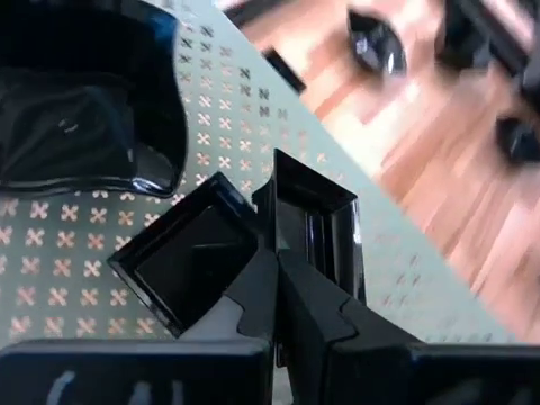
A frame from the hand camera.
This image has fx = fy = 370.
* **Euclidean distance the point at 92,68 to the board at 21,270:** 8.9 centimetres
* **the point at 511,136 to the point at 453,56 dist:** 14.1 centimetres
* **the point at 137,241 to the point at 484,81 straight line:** 63.0 centimetres
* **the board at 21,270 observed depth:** 13.2 centimetres
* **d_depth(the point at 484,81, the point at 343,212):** 45.1 centimetres
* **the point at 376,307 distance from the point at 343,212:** 7.5 centimetres
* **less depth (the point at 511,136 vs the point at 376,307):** the point at 376,307
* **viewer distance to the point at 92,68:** 15.3 centimetres
